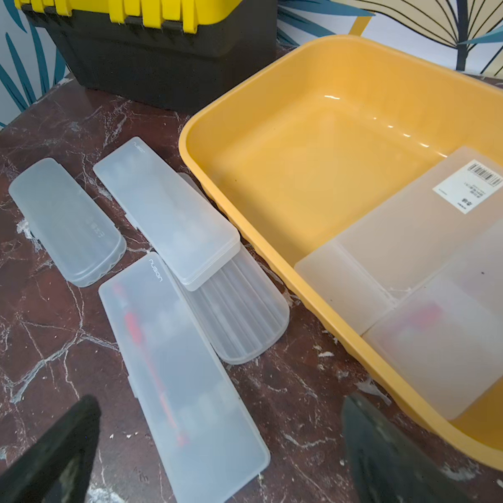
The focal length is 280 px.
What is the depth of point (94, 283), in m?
0.315
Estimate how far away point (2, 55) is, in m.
0.520
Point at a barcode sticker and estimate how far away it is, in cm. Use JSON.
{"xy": [470, 186], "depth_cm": 25.3}
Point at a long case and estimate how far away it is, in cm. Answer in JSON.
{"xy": [180, 378], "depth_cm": 23.3}
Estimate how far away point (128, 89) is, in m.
0.448
